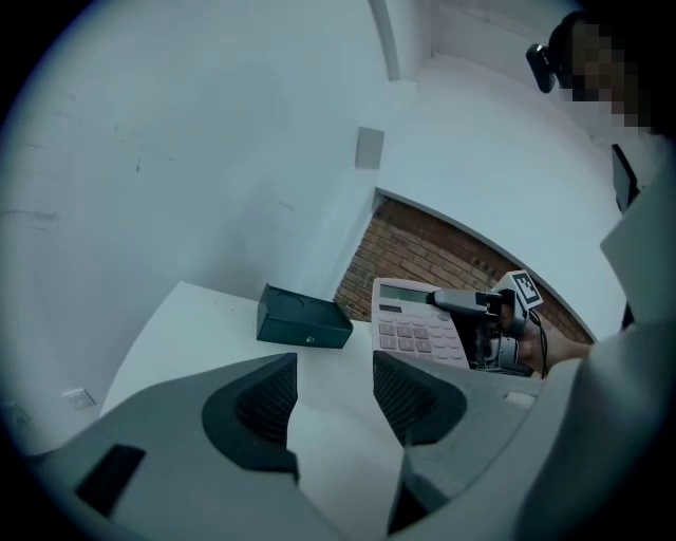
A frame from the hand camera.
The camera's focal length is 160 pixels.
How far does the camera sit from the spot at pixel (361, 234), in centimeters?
109.1 centimeters.
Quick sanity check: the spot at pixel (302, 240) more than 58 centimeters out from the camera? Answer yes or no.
Yes.
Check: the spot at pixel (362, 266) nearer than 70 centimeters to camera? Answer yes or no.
No.
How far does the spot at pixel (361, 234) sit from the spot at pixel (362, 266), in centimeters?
23.0 centimeters.
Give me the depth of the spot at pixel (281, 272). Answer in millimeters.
792 millimeters.
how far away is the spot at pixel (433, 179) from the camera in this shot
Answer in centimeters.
78.6 centimeters.
